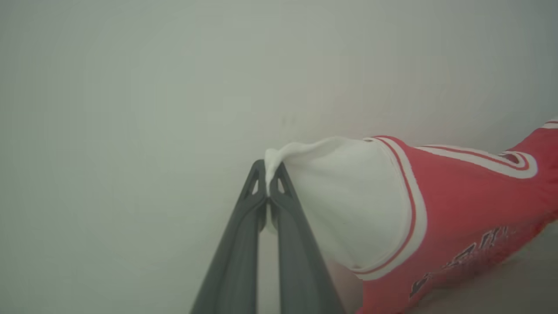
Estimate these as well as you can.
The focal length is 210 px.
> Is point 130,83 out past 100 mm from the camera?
Yes
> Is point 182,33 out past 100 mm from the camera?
Yes
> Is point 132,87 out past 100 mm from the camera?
Yes
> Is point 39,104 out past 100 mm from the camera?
Yes
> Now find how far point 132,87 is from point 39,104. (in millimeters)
The Euclidean distance from point 39,104 to point 132,87 measures 94 mm.
